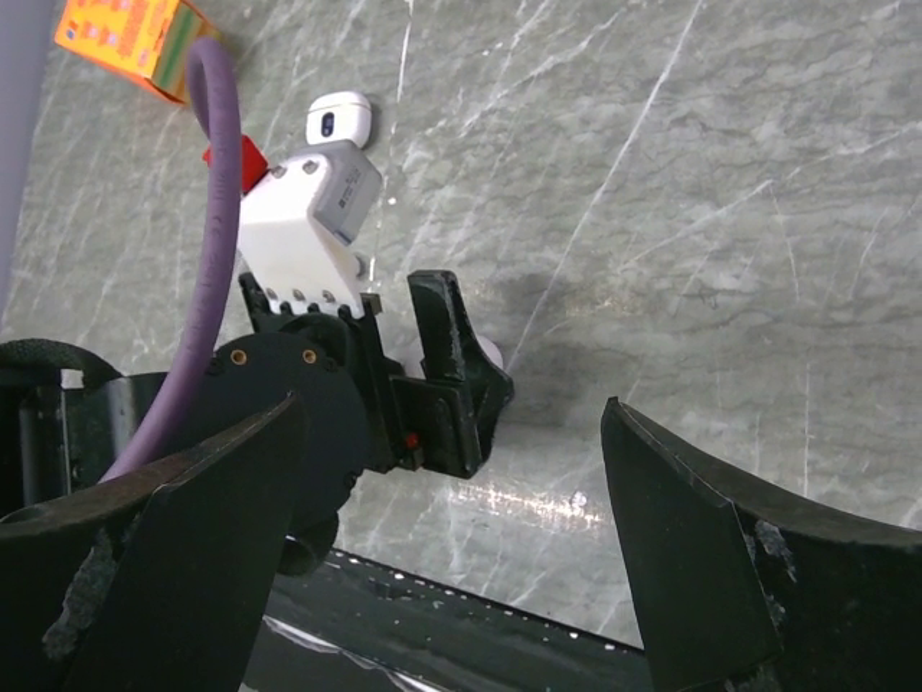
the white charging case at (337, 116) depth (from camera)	41.6 cm.
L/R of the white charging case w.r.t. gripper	Left.
